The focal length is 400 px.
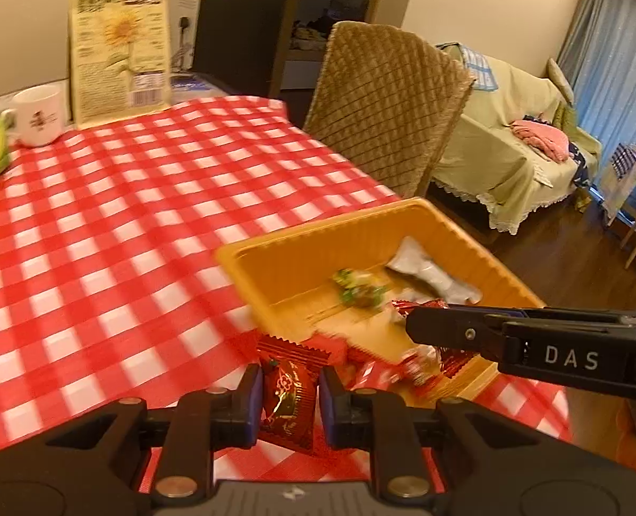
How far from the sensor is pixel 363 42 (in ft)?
3.214

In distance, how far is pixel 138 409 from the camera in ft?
0.280

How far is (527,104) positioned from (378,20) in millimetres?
1620

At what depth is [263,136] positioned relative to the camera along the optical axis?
26.18 inches

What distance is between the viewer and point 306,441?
5.51 inches

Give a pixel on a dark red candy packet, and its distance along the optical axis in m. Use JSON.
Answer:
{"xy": [288, 398], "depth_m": 0.144}

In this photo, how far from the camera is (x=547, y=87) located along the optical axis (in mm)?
2958

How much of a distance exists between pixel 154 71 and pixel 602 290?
2.763 meters

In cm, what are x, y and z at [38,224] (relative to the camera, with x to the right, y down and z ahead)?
(-32.4, -4.4, 37.9)

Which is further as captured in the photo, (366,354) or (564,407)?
(564,407)

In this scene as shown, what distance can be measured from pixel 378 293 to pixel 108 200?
337mm

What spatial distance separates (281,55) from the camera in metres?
2.820

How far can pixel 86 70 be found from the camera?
1.766ft

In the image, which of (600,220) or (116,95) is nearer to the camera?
(116,95)

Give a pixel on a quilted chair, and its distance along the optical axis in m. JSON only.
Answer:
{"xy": [383, 106], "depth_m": 1.003}

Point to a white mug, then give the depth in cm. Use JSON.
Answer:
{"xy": [38, 117], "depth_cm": 47.0}

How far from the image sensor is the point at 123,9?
542 millimetres

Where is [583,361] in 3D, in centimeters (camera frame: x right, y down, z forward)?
(8.8, 3.3, 10.7)

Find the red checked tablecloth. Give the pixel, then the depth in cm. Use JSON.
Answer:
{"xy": [65, 260], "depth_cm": 35.1}

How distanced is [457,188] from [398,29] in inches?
49.95

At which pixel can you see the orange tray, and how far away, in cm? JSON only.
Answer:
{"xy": [282, 252], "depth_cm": 35.7}

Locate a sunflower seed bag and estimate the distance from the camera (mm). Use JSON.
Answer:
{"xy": [120, 50], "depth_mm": 569}

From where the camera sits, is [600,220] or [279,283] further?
[600,220]
